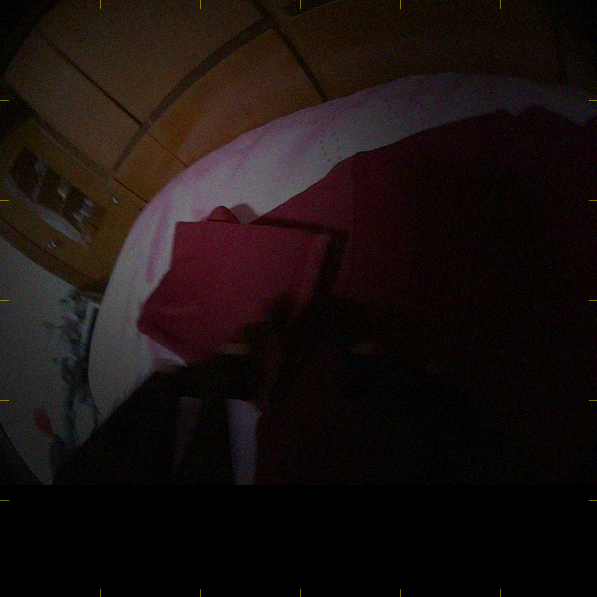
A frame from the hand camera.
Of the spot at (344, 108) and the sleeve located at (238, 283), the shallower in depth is the sleeve located at (238, 283).
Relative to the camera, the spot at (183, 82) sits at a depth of 27.4 centimeters.
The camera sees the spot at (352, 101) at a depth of 20.4 centimeters.
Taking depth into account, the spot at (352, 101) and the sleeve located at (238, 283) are 21.2 centimeters apart.
